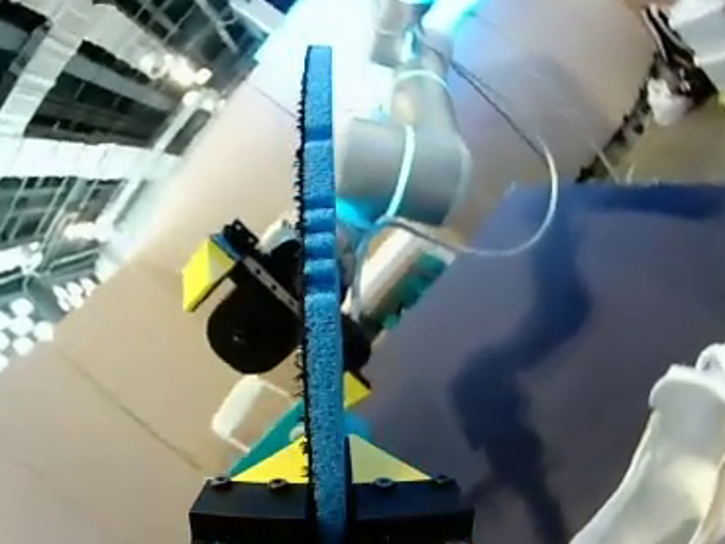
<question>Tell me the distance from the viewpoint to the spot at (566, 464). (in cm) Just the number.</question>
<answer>36.5</answer>
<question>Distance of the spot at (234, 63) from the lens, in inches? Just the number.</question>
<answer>239.2</answer>
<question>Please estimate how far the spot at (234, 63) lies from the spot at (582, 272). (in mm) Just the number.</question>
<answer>6943</answer>
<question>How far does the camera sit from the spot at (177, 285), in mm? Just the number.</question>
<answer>2547</answer>
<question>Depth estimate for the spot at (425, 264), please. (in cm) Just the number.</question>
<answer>203.2</answer>
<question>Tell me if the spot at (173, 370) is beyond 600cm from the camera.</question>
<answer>No</answer>
